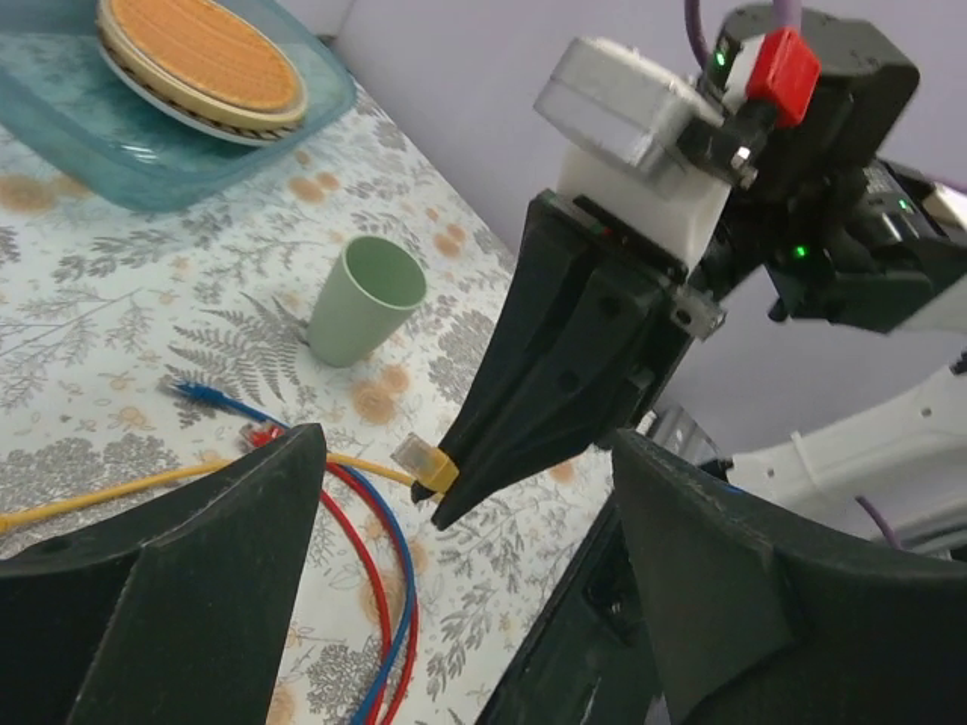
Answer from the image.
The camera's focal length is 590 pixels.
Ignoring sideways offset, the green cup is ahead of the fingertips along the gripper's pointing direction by 247 millimeters.
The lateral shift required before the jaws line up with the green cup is 83 millimeters left.
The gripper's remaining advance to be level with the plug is 28 millimeters.
